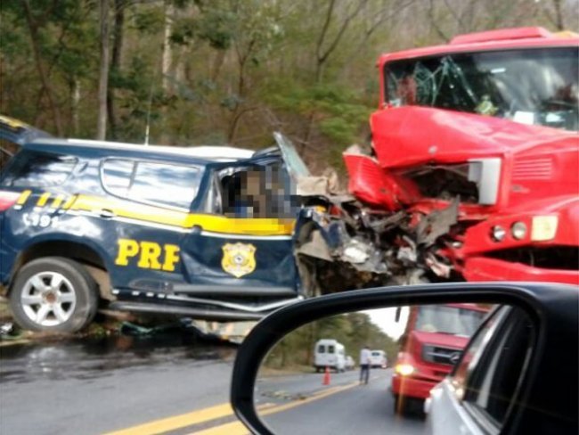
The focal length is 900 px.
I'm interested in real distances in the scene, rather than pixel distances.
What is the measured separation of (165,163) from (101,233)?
913 mm

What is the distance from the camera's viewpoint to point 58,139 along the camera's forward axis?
31.2ft

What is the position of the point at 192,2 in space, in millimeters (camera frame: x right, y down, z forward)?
(-1812, -4033, 16922)

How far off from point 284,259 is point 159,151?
1.63m

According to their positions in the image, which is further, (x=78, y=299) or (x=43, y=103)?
(x=43, y=103)

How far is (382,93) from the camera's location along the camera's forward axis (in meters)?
11.4

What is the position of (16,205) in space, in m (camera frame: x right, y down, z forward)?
(-2.64, -0.12, 8.74)

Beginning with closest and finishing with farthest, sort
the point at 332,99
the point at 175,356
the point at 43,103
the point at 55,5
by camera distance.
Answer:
the point at 175,356
the point at 55,5
the point at 43,103
the point at 332,99

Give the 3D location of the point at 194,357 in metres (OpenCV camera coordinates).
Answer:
(-0.85, 1.26, 8.13)

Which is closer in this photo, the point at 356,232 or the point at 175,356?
the point at 175,356

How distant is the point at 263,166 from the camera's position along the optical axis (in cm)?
888

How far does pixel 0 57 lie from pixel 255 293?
12.4 meters

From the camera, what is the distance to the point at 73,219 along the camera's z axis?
870cm

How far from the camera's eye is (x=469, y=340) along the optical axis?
2402mm

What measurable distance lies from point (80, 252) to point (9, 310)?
35.3 inches

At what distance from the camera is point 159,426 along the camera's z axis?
5.56 metres

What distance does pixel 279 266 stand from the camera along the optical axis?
28.7 feet

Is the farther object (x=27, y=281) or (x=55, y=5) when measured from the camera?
(x=55, y=5)

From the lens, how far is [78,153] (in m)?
8.92

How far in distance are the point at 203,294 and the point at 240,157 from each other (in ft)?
4.71

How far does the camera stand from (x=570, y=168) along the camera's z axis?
866cm

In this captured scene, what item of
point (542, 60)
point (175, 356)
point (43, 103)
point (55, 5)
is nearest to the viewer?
point (175, 356)

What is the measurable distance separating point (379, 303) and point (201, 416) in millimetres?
3655
